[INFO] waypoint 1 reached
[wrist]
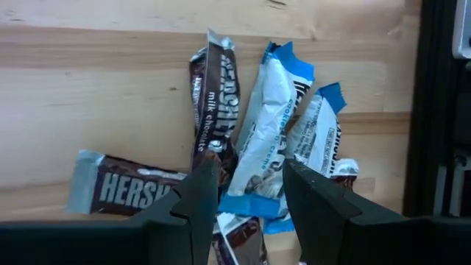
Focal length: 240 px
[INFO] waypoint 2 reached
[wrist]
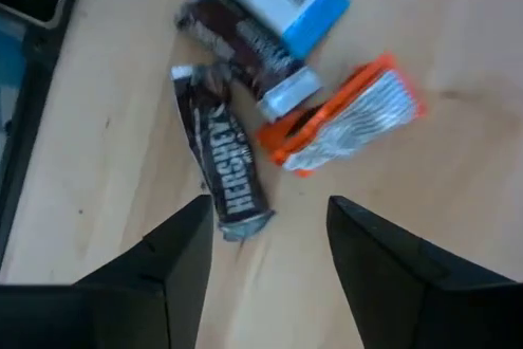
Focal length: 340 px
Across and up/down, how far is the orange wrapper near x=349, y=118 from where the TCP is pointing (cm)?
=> Right: 3.0 centimeters; up: 2.3 centimeters
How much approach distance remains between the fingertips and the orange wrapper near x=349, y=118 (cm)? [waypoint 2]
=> Approximately 3.5 centimeters
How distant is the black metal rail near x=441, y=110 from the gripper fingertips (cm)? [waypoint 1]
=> Approximately 12.2 centimeters
